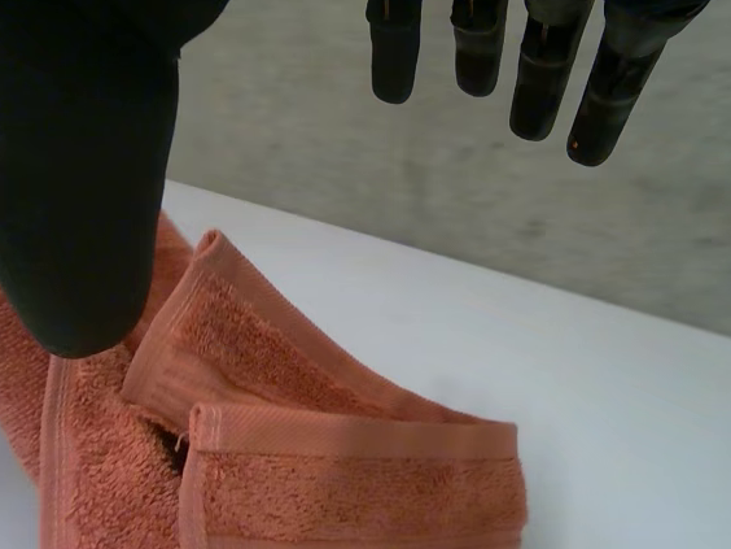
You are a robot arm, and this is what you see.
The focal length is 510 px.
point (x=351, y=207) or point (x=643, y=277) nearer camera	point (x=643, y=277)
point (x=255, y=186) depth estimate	856 mm
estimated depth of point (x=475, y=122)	682 mm
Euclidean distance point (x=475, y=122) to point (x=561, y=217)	171 mm
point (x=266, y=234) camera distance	739 mm
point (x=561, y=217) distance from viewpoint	669 mm
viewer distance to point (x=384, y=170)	754 mm
